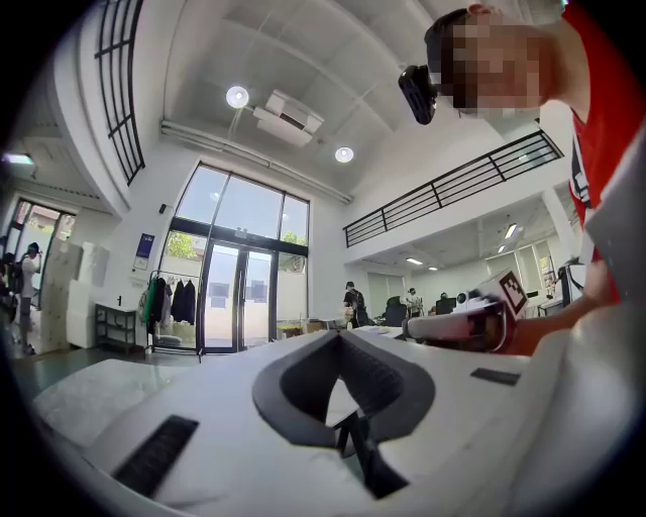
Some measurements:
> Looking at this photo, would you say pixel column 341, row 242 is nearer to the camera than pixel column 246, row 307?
no
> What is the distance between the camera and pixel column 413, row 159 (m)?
3.26
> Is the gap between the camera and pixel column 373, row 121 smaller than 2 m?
no
